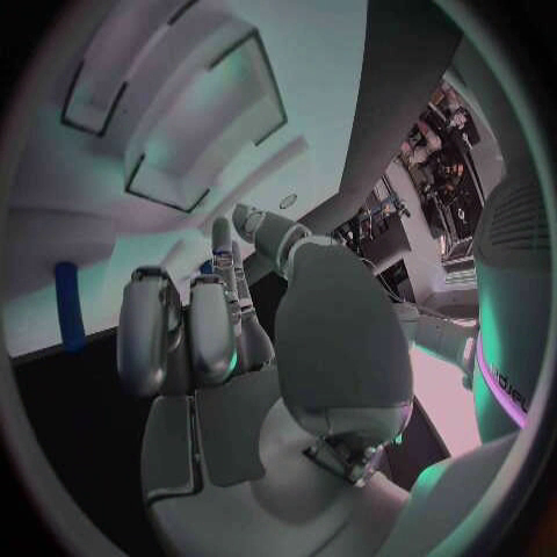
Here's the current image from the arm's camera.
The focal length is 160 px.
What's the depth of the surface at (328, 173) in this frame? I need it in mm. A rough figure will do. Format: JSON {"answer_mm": 165}
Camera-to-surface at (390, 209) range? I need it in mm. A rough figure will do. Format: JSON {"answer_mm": 1165}
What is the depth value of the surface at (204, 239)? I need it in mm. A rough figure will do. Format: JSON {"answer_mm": 150}
